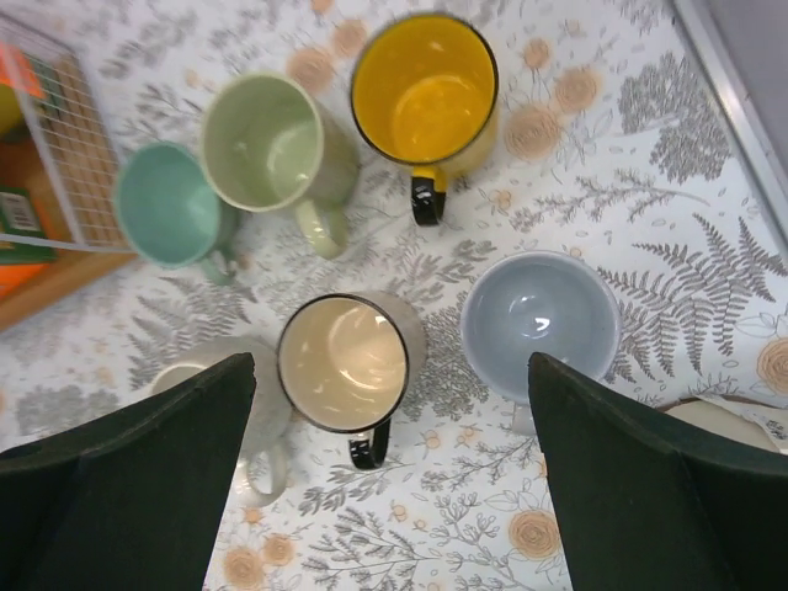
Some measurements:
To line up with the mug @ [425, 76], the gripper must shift right.
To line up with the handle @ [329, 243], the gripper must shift left.
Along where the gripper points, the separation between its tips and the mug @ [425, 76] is 263 millimeters.
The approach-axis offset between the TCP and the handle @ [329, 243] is 148 millimeters.
